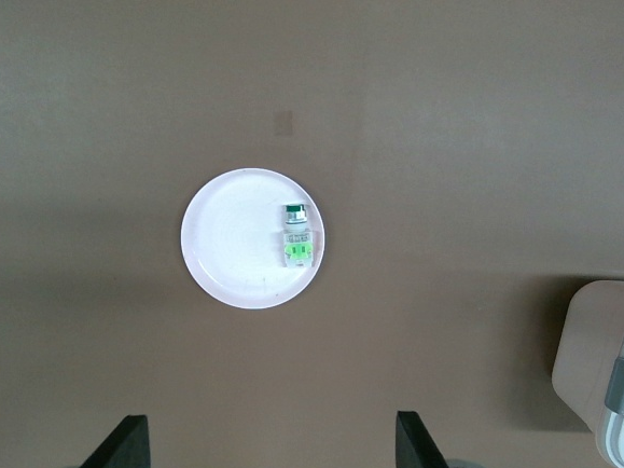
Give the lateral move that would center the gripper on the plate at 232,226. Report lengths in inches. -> left 3.2 inches
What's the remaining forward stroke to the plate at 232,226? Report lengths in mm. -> around 391 millimeters
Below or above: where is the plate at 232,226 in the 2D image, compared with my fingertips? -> above
